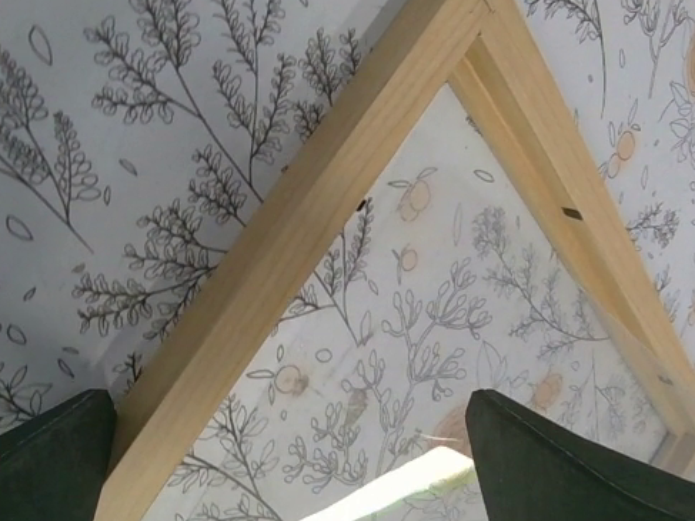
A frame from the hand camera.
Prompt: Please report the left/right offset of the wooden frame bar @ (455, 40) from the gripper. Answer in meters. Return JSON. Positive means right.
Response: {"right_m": 0.044}

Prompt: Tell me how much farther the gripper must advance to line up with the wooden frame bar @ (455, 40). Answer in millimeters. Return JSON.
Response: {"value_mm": 81}

